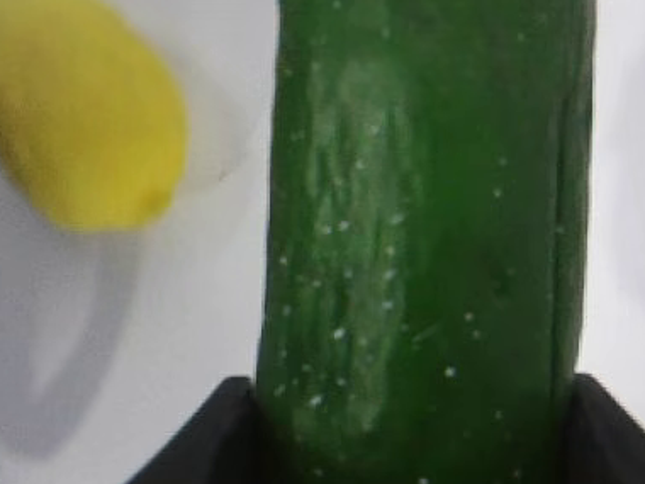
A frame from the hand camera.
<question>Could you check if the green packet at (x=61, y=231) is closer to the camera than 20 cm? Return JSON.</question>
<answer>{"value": null}</answer>
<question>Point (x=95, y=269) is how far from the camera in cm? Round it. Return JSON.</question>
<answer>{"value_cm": 25}</answer>
